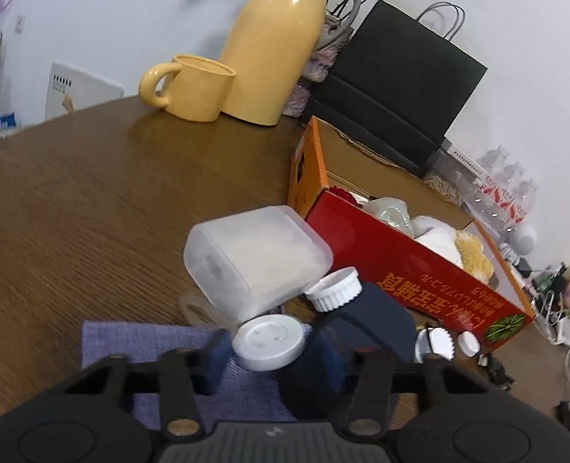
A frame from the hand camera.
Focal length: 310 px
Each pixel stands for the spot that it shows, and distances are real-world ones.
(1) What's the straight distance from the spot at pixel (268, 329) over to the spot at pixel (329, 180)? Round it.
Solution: 13in
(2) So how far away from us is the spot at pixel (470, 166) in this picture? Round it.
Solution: 20in
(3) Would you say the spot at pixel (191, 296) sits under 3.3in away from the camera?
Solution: No
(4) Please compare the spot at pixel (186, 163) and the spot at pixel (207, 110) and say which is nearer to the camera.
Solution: The spot at pixel (186, 163)
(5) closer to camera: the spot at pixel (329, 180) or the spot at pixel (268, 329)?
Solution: The spot at pixel (268, 329)
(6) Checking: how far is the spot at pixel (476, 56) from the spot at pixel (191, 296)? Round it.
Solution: 29in
